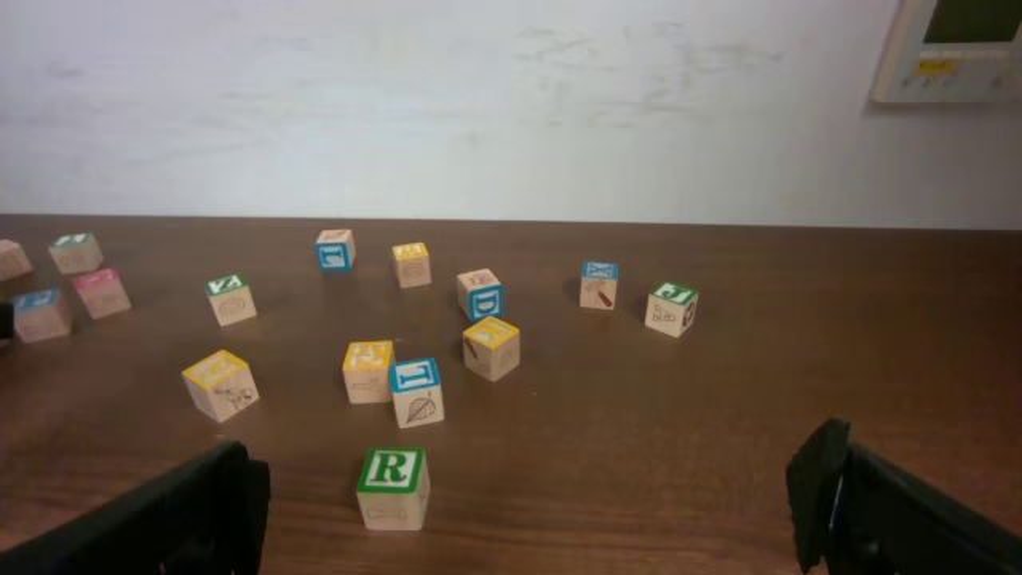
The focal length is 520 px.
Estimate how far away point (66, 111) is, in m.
0.596
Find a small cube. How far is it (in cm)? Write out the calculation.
Location: (673, 297)
Endpoints: (666, 333), (676, 284)
Size in the image = sqrt((676 - 666)^2 + (333 - 284)^2) = 50 px
True size: about 4.0 cm
Distance = focal length * true size / size in the image = 520 * 4.0 / 50 = 41.6 cm
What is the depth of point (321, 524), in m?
0.274
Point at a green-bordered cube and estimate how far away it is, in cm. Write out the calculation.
Location: (229, 293)
Endpoints: (224, 278), (237, 319)
Size in the image = sqrt((237 - 224)^2 + (319 - 278)^2) = 43 px
True size: about 3.7 cm
Distance = focal length * true size / size in the image = 520 * 3.7 / 43 = 44.7 cm
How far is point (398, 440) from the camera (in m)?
0.325
